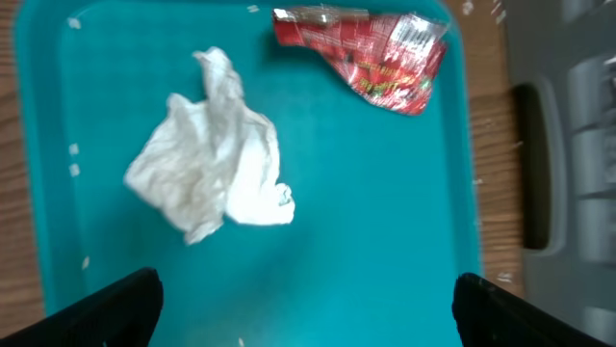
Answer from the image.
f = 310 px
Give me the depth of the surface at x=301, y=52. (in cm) It's 23.4cm away.
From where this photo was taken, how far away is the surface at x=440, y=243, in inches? Roughly 10.5in.
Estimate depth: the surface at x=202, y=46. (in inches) Approximately 8.4in.
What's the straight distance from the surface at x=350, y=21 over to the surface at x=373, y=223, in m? Just about 0.148m.
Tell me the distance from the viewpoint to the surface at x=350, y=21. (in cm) 20.6cm from the camera.
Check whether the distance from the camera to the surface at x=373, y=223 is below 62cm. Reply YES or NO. YES
